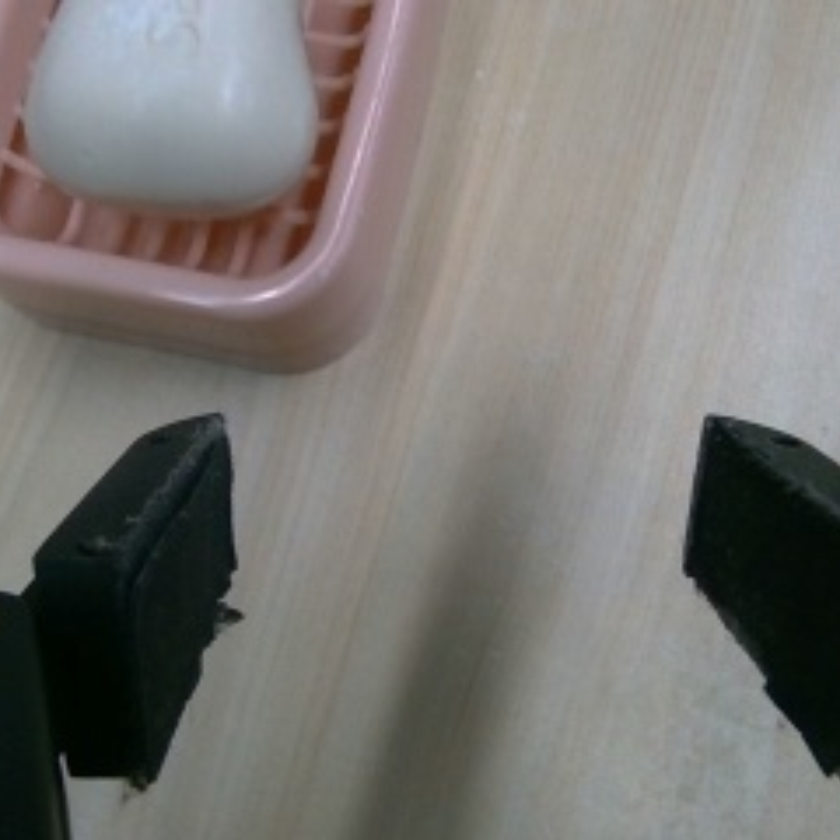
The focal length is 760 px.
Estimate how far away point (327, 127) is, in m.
0.145
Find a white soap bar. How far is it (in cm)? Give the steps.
Pixel: (169, 103)
Edge pixels: (26, 108), (316, 108)
Apparent size = 316 - 26 = 290 px
Real size ≈ 4.8 cm
Distance from the camera = focal length · real size / apparent size = 760 · 4.8 / 290 = 12.6 cm
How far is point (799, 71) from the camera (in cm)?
16.5
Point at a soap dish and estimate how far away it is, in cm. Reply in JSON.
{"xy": [250, 288], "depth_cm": 12.9}
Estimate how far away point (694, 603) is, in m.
0.147
